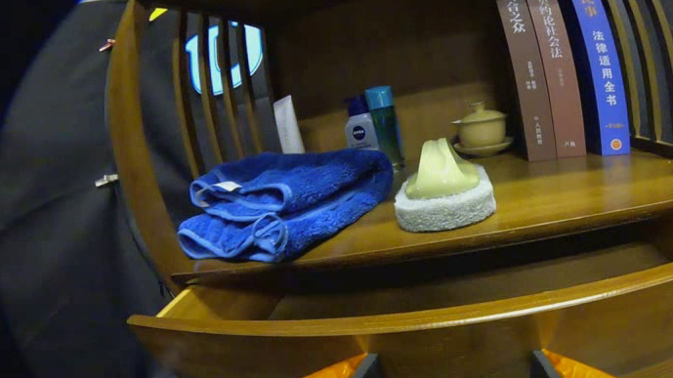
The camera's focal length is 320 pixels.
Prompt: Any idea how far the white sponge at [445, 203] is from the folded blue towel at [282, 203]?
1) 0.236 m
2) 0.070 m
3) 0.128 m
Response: 3

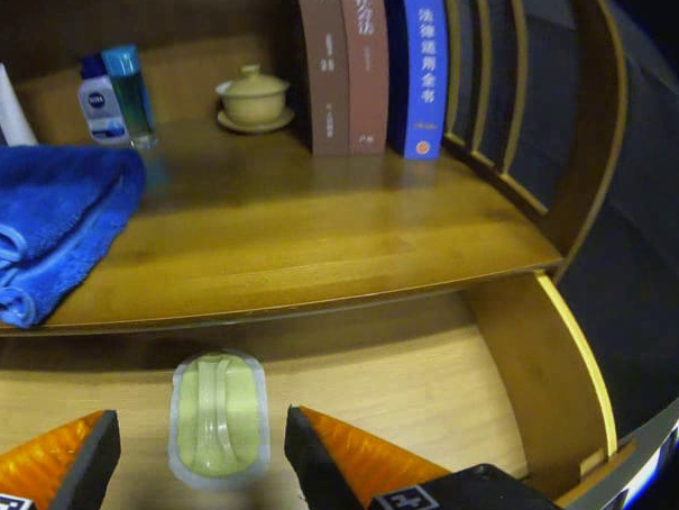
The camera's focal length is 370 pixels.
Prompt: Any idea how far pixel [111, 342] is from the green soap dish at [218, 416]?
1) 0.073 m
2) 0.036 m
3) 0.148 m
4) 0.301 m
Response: 3

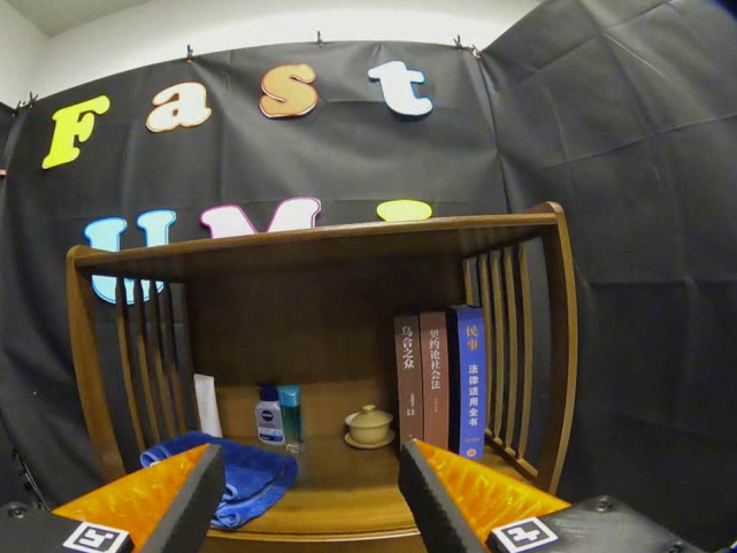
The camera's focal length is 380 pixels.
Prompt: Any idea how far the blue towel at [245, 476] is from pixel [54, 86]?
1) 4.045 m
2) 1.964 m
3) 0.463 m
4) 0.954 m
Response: 2

